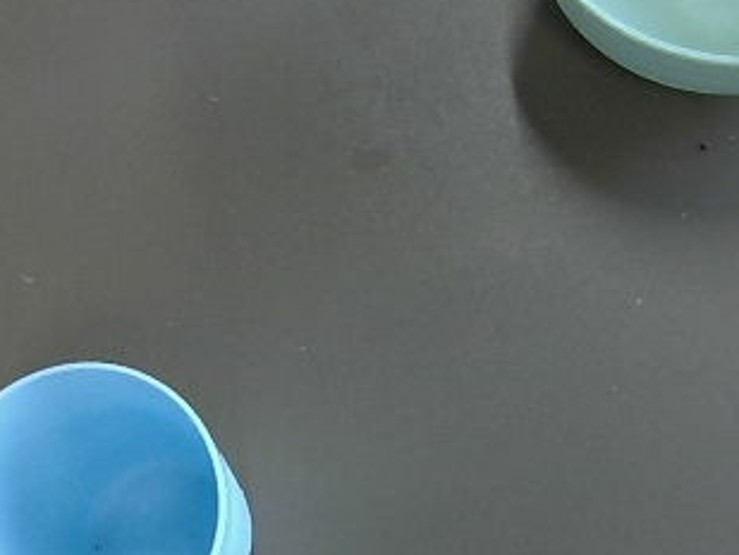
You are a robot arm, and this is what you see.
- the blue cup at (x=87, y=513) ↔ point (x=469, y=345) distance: 13.5 cm.
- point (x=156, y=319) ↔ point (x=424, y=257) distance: 9.3 cm.
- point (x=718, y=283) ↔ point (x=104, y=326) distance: 20.4 cm.
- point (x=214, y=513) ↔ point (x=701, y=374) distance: 16.1 cm.
